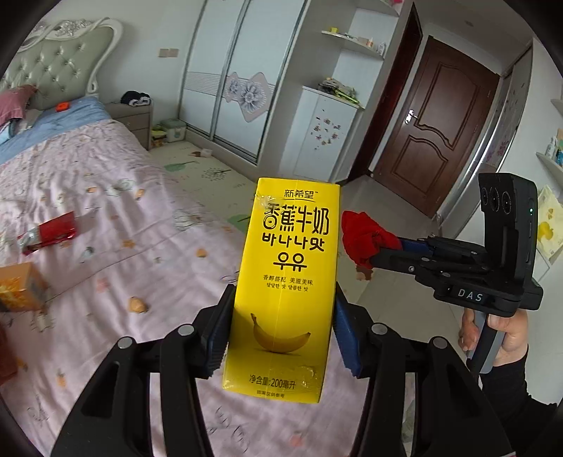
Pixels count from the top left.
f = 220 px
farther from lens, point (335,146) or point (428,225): Point (428,225)
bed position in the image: (106,211)
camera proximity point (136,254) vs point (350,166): Point (136,254)
